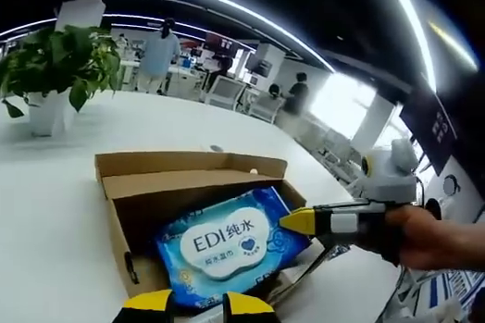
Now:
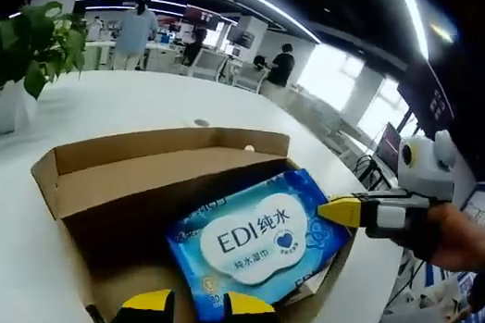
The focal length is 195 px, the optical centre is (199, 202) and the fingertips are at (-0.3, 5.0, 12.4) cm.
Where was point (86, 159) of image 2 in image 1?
[122, 167]
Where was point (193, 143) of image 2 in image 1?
[209, 165]
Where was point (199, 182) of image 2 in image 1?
[198, 193]
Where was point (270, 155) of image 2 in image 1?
[270, 176]
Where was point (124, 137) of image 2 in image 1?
[152, 154]
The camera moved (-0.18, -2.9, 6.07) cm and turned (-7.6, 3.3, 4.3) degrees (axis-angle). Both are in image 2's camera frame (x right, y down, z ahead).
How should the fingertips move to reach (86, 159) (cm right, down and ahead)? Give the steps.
Same point in image 1: (122, 167)
Lens distortion: too large to triangulate
Estimated depth: about 23.0 cm
Right of the camera: about -15.4 cm
Down from the camera: about -5.8 cm
From the fingertips = (right, down, depth) - fingertips = (-15.4, -5.8, 23.0) - (-0.3, 5.0, 12.4) = (-15.1, -10.8, 10.6) cm
If I closed now, would that point be between the fingertips? no
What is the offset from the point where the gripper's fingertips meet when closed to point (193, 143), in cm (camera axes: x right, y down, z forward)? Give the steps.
Same point in image 1: (209, 165)
Lens distortion: small
Without the rotation = (209, 165) rotated by (7.6, -3.3, -4.3) degrees = (194, 137)
Parallax in y = 137 - 143 = -6 px, too small to triangulate
Estimated depth: about 33.8 cm
Right of the camera: about -1.0 cm
Down from the camera: about -10.4 cm
From the fingertips = (right, down, depth) - fingertips = (-1.0, -10.4, 33.8) - (-0.3, 5.0, 12.4) = (-0.7, -15.4, 21.4) cm
If I closed now, would that point be between the fingertips? no
